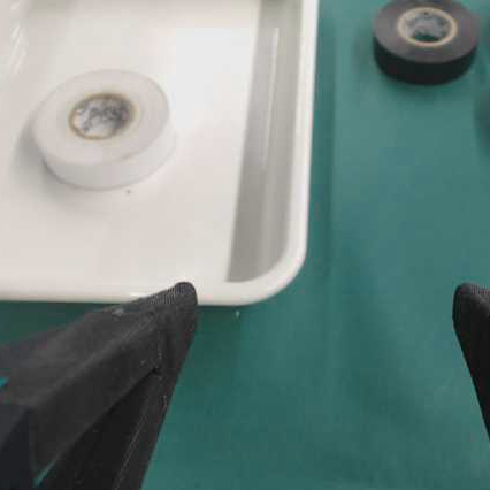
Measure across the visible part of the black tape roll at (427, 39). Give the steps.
True span ≈ 6.4 cm
Edges: (375, 41), (477, 41)
Span in pixels = 477 - 375 = 102 px
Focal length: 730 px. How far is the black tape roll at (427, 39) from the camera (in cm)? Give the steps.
Distance = focal length * true span / span in pixels = 730 * 6.4 / 102 = 45.8 cm
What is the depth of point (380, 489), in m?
0.323
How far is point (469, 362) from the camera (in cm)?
15.5
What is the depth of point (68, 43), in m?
0.480
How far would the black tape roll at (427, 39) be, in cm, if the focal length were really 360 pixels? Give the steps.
Distance = focal length * true span / span in pixels = 360 * 6.4 / 102 = 22.6 cm
